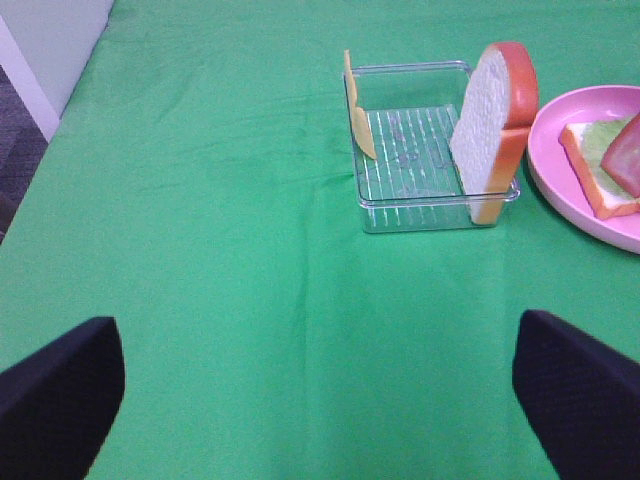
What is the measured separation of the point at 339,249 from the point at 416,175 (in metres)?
0.12

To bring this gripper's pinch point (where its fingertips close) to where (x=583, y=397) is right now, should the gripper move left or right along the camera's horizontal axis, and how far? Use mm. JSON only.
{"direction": "right", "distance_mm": 51}

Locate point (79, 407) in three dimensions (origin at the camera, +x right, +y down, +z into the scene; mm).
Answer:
(-48, 38, 100)

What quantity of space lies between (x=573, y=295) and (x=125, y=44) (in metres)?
0.60

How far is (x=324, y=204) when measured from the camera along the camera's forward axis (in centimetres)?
46.9

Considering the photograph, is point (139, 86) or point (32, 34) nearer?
point (32, 34)

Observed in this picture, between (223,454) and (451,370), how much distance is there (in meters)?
0.17

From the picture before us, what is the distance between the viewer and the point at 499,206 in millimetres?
416

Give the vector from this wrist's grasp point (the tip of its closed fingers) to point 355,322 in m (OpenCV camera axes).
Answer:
(0.030, 0.051, 0.270)

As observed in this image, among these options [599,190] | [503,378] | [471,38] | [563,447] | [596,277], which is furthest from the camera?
[471,38]

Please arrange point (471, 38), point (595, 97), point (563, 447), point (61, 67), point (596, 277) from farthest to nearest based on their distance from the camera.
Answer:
point (471, 38) > point (61, 67) > point (595, 97) > point (596, 277) > point (563, 447)

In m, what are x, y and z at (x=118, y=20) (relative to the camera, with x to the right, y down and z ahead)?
(-0.279, -0.276, 0.696)

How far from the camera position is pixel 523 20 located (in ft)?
2.17

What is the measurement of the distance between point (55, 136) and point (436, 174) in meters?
0.41

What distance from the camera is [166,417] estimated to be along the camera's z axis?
350 millimetres

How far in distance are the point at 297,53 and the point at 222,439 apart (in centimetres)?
46.6

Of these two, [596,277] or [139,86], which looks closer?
[596,277]

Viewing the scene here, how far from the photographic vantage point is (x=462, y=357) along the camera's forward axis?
369 millimetres

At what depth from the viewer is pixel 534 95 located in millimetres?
348

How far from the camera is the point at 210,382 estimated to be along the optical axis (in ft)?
1.20

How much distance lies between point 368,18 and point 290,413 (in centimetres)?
53.3

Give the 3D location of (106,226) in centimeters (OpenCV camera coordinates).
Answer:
(-19.7, 0.8, 46.1)

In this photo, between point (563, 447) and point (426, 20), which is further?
point (426, 20)

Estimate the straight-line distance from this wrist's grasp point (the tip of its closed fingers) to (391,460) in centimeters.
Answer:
24.7

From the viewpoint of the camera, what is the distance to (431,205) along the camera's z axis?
16.64 inches

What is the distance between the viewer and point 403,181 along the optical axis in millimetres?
483

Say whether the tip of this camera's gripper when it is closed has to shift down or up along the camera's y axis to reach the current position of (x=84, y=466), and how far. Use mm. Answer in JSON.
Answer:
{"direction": "down", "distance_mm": 19}
